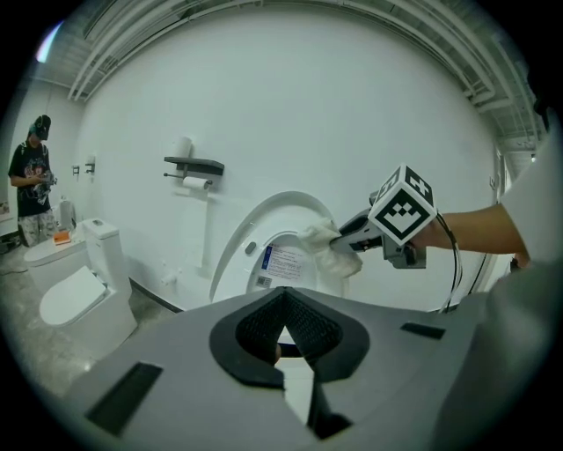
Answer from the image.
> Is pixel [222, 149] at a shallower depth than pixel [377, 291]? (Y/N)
Y.
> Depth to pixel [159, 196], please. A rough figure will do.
59 cm.
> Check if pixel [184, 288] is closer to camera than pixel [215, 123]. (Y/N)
N.
